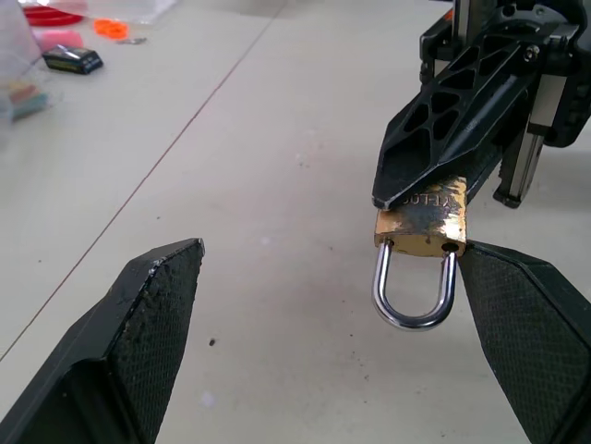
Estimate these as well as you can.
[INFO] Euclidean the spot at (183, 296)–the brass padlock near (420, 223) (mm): 63
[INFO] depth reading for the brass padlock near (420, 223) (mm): 96
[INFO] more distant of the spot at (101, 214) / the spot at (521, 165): spot at (101, 214)
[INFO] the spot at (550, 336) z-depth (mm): 64
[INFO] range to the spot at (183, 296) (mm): 87
